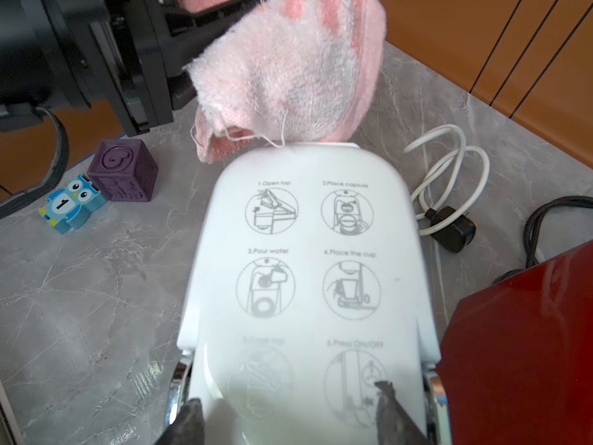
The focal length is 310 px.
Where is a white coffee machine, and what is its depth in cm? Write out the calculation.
Pixel: (313, 262)
Endpoints: (179, 332), (436, 332)
Apparent size = 436 - 179 = 257 px
Actual size ≈ 9.4 cm
Distance = focal length × actual size / apparent size = 310 × 9.4 / 257 = 11.3 cm
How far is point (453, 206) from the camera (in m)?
0.412
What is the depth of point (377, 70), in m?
0.159
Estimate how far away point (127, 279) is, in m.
0.376
